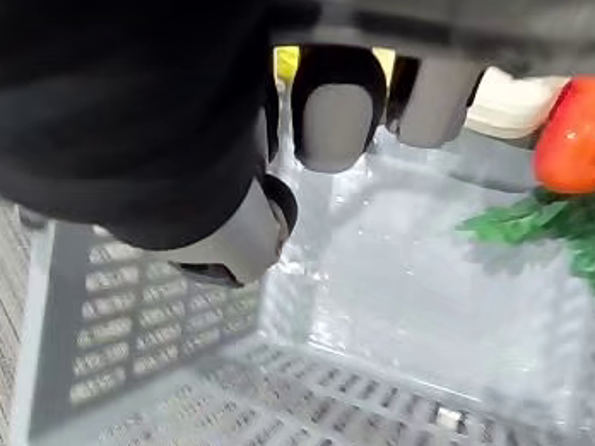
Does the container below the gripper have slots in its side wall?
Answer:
Yes, its side wall has rows of slots.
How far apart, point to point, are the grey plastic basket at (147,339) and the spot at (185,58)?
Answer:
278 mm.
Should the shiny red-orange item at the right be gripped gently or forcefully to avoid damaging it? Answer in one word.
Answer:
Gently
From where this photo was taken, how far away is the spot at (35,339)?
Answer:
246 mm.
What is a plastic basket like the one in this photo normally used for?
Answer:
It is normally used for holding, storing or carrying items.
